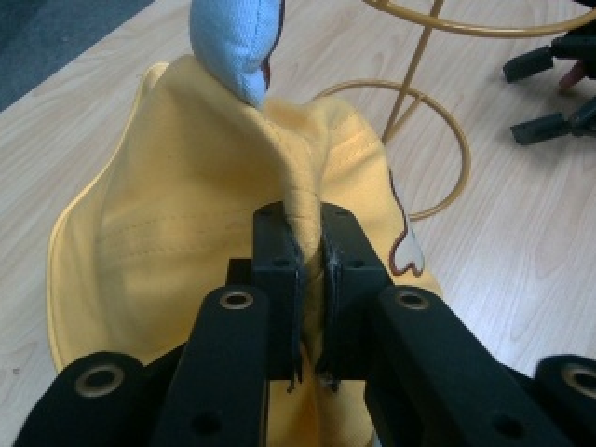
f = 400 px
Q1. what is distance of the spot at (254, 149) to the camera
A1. 0.114 m.

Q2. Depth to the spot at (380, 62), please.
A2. 0.437 m.

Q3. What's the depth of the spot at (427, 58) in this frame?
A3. 0.445 m.

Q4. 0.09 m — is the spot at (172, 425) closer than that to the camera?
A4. Yes.

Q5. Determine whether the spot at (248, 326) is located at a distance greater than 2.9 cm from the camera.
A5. Yes.

